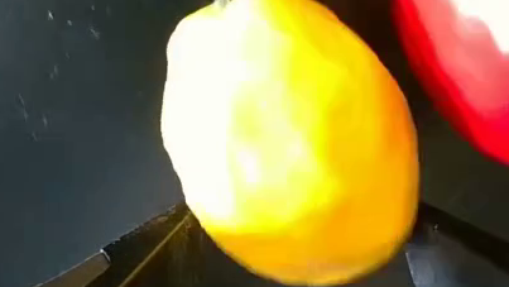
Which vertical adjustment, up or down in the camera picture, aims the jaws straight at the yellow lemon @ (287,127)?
up
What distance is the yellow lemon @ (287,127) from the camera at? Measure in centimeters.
7.4
